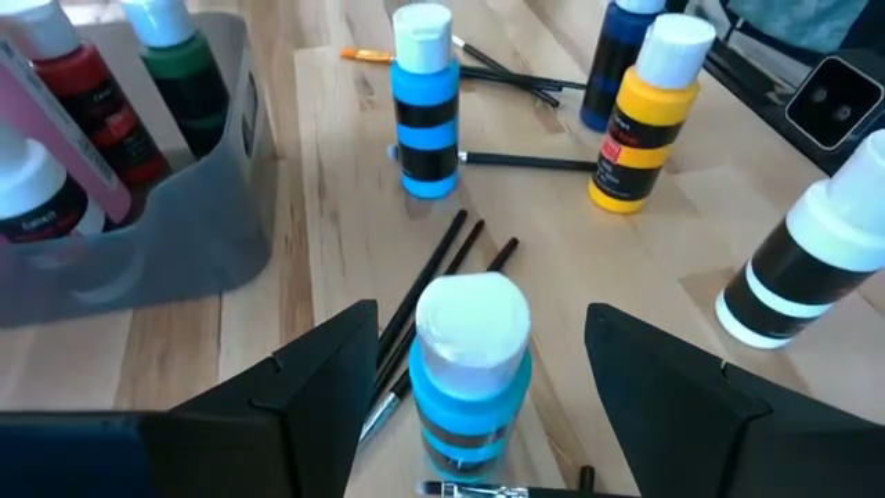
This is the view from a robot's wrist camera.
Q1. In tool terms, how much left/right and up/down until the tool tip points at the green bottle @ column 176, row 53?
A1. Needs 5.7 inches to the left and 2.9 inches up to point at the green bottle @ column 176, row 53.

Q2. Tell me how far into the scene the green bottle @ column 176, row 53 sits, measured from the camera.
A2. The camera is 8.7 inches from the green bottle @ column 176, row 53.

